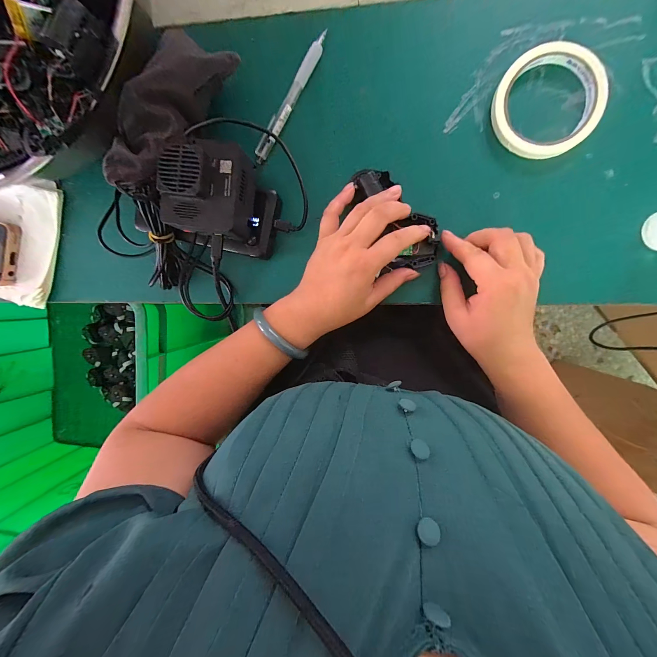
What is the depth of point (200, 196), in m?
0.24
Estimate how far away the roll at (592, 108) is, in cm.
26.9
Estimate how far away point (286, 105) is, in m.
0.29
